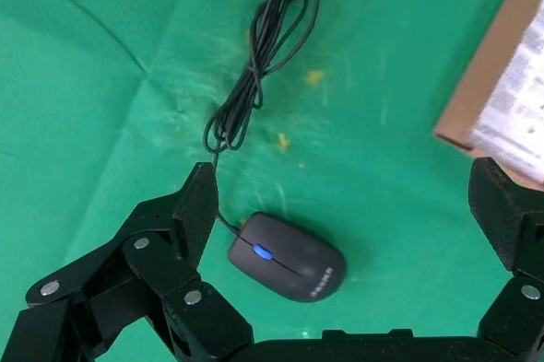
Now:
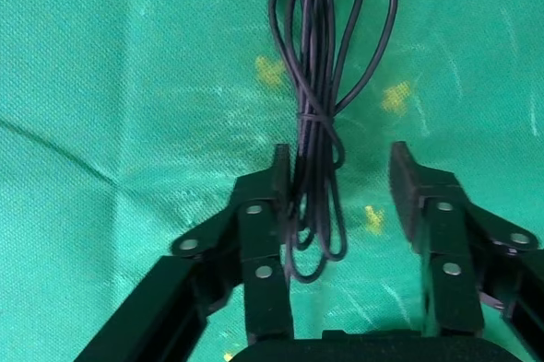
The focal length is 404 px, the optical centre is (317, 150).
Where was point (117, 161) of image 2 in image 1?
[152, 61]
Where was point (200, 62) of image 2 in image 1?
[216, 22]
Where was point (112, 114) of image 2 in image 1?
[158, 33]
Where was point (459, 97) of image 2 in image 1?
[347, 88]
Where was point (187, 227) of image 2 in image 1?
[177, 112]
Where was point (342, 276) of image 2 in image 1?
[254, 171]
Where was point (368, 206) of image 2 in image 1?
[280, 133]
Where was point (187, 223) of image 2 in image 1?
[178, 109]
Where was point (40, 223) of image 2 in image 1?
[92, 81]
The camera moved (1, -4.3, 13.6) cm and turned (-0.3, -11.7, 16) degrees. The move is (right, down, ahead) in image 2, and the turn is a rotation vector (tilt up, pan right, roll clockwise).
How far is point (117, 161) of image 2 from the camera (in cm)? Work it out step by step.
Match in image 1: (152, 61)
Lens distortion: small
With the camera's turn undone = (152, 61) rotated by (0.3, 11.7, -16) degrees = (224, 99)
Parallax in x = 224 - 117 = 107 px
Pixels from centre = 224 - 317 = -93 px
Depth = (focal length * move right - pixels from centre * move ahead) / parallax = (404 * 1 - (-93) * 13.6) / 107 = (404 - (-1264.8)) / 107 = 1668.8 / 107 = 15.6 cm
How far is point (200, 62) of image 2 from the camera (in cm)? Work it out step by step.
Match in image 1: (216, 22)
Lens distortion: small
With the camera's turn undone = (216, 22) rotated by (0.3, 11.7, -16) degrees = (269, 45)
Parallax in x = 269 - 200 = 69 px
Pixels from centre = 269 - 317 = -48 px
Depth = (focal length * move right - pixels from centre * move ahead) / parallax = (404 * 1 - (-48) * 13.6) / 69 = (404 - (-652.8)) / 69 = 1056.8 / 69 = 15.3 cm
